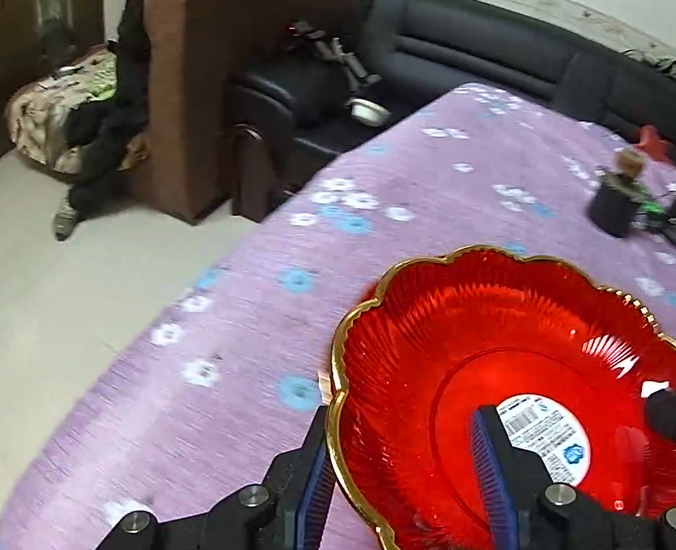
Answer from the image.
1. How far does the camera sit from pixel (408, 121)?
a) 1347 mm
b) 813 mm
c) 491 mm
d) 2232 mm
c
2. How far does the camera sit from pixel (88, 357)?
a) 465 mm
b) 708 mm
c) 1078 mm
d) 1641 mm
c
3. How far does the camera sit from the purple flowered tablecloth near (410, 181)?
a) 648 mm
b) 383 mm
b
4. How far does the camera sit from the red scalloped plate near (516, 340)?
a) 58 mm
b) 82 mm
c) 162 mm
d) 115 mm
c
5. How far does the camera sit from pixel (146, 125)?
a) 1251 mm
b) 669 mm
a
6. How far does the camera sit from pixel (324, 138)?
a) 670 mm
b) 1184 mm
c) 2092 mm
b
